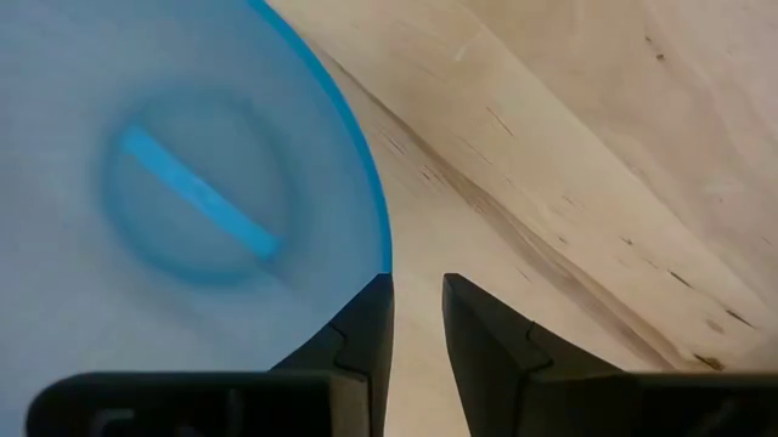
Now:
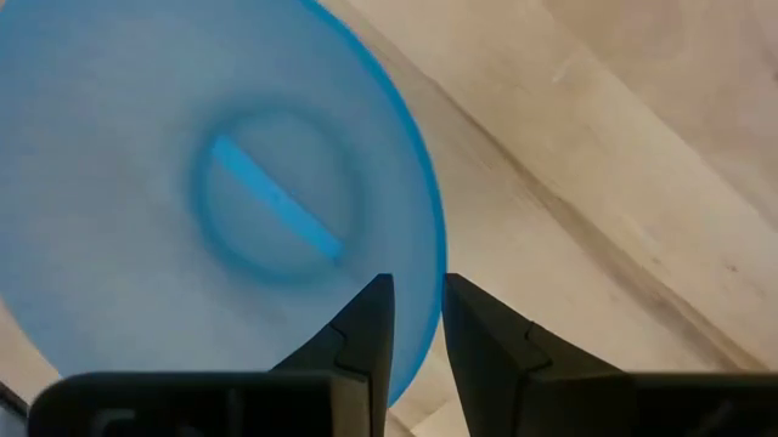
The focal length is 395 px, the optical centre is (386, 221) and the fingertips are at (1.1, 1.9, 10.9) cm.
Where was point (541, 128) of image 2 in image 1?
[447, 110]
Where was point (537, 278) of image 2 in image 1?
[455, 261]
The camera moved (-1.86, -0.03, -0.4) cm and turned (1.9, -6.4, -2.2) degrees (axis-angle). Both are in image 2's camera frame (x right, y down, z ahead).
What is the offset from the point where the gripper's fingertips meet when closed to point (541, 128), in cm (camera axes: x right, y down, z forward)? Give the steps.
In image 1: (447, 110)
Lens distortion: small
Without the rotation = (447, 110) rotated by (-1.9, 6.4, 2.2) degrees = (496, 125)
Disparity in x = 496 - 541 = -45 px
Pixels from centre = 496 - 386 = 110 px
Depth = (focal length * move right - pixels from centre * move ahead) / disparity = (395 * (-1.86) - 110 * (-0.4)) / (-45) = (-734.7 - (-44)) / (-45) = -690.7 / (-45) = 15.3 cm
Right of the camera = (x - centre x) * depth / focal length = (541 - 386) * 15.3 / 395 = 6.0 cm
Down from the camera = (y - centre y) * depth / focal length = (128 - 221) * 15.3 / 395 = -3.6 cm
Offset = (right, down, depth) - fingertips = (6.0, -3.6, 15.3) - (1.1, 1.9, 10.9) = (4.9, -5.5, 4.4) cm
Between the fingers? no
